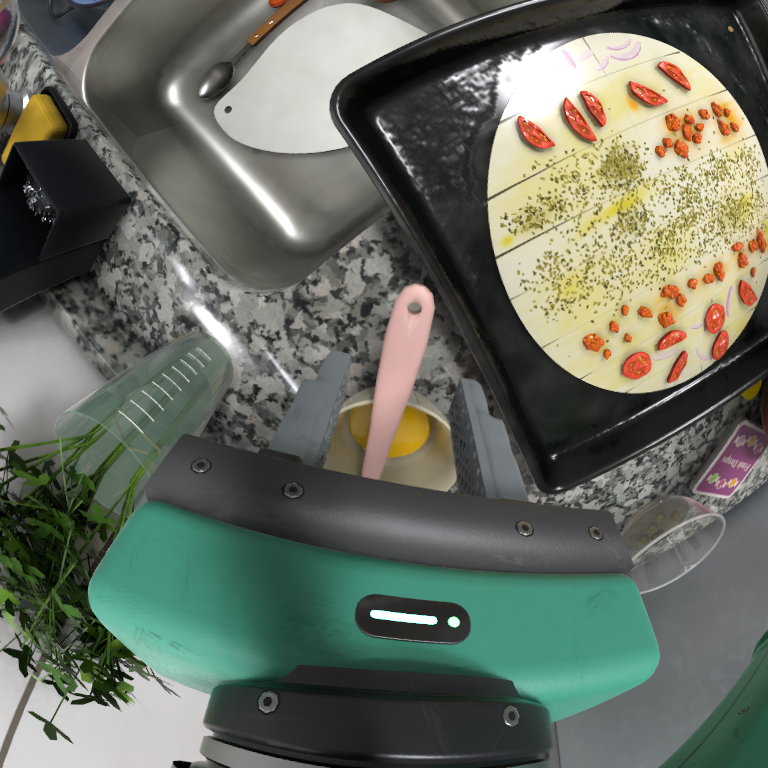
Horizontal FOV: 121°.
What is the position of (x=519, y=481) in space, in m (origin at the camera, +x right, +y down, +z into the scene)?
(0.042, 0.030, 0.105)

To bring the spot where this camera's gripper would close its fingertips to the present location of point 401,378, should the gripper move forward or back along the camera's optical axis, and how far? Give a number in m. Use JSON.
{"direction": "forward", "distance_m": 0.040}

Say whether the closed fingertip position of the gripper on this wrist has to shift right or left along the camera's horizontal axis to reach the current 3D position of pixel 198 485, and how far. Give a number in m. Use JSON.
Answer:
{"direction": "left", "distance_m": 0.045}

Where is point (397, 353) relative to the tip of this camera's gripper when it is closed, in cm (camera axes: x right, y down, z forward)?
(-0.1, -1.7, 3.3)

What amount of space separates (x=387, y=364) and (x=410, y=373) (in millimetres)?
14

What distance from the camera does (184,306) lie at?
262 mm

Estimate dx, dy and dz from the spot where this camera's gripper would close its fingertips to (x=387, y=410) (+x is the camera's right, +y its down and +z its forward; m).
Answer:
(-0.006, 0.016, 0.051)

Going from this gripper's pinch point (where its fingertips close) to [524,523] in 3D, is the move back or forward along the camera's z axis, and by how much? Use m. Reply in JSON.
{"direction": "back", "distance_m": 0.092}

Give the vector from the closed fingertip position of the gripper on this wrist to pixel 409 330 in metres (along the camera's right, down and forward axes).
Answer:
(0.005, -0.028, 0.026)

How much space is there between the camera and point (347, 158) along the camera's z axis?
0.333 metres

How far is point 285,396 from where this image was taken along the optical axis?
11.71 inches

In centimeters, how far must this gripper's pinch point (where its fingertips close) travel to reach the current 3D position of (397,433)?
13.0

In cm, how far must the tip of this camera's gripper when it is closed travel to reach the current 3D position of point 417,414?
11.7

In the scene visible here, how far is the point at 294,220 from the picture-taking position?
0.368m

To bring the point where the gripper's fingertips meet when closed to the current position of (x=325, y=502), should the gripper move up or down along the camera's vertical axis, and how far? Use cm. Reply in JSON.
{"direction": "down", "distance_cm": 2.3}

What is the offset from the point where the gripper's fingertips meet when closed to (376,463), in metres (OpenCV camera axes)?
(-0.013, 0.052, 0.073)

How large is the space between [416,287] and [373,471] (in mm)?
126

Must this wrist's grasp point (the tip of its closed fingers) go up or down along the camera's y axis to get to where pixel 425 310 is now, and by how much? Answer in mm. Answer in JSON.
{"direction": "up", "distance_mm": 38}

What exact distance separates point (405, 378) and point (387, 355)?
0.056 feet

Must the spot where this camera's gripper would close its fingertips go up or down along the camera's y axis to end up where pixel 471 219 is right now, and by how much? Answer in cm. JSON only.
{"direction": "up", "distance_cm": 10.8}
